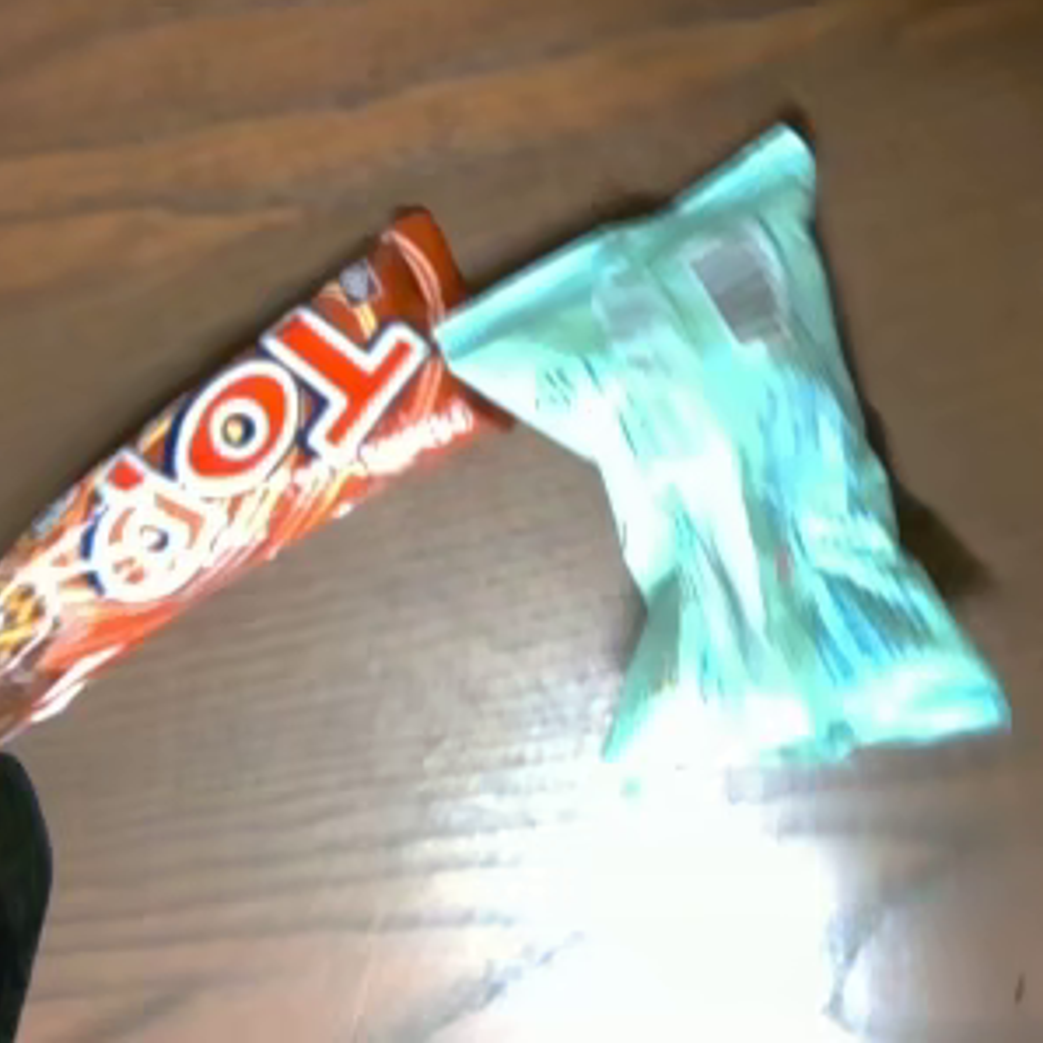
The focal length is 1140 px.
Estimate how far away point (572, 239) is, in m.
0.251
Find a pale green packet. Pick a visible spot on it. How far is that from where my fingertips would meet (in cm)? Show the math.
Where the fingertips would meet: pixel (578, 825), depth ≈ 9.5 cm
Pale green packet: pixel (649, 344), depth ≈ 21.8 cm
Forward = object depth - fingertip depth = 21.8 - 9.5 = 12.3 cm
Right of the fingertips ≈ 1.3 cm
Down from the fingertips ≈ -4.7 cm
Distance = √(forward² + right² + down²) = √(12.3² + 1.3² + (-4.7)²) = 13.2 cm
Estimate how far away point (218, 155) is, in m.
0.256
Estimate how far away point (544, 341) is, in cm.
22.7
